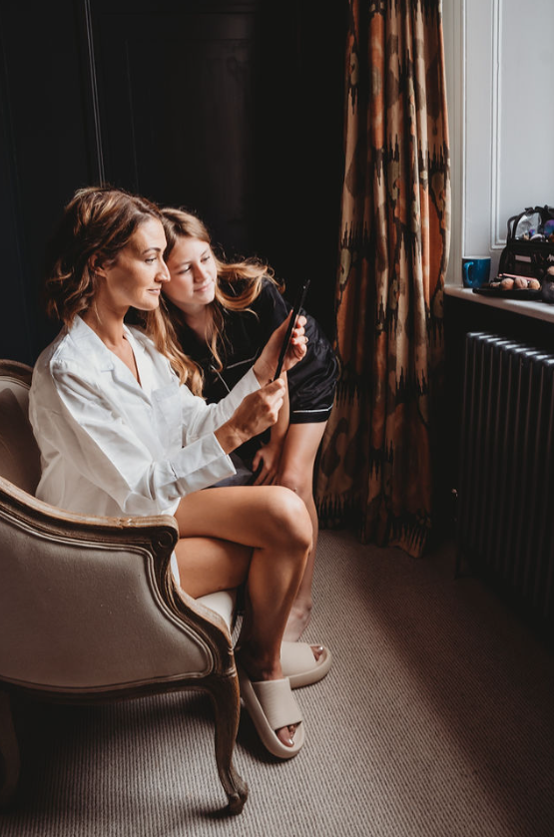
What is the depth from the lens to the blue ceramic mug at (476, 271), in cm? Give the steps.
Opposite edges: (476, 257), (476, 288)
True span across the view ≈ 9.9 cm
Span in pixels = 288 - 257 = 31 px
Focal length ≈ 690 px
Distance from the camera = focal length * true span / span in pixels = 690 * 9.9 / 31 = 220.4 cm
